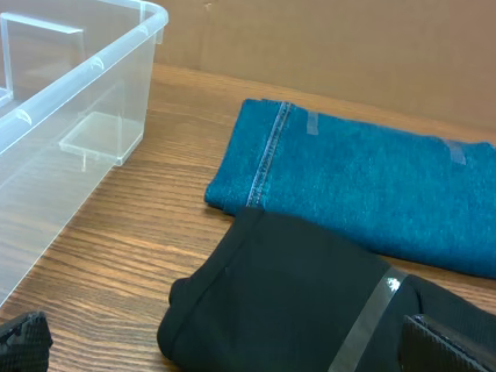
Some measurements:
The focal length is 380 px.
Cropping away the half of the image without the part of the jeans at pixel (429, 198), which half would be kept, right or left? Right.
To centre the jeans at pixel (429, 198) by trimming the frame, which side should I trim, right or left? Left.
Sideways bump of the tape strip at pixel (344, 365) with the gripper: leading edge is left or right, camera view? Right.
Would the NumPy slice img[:, :img.shape[1] // 2] include the tape strip? No.
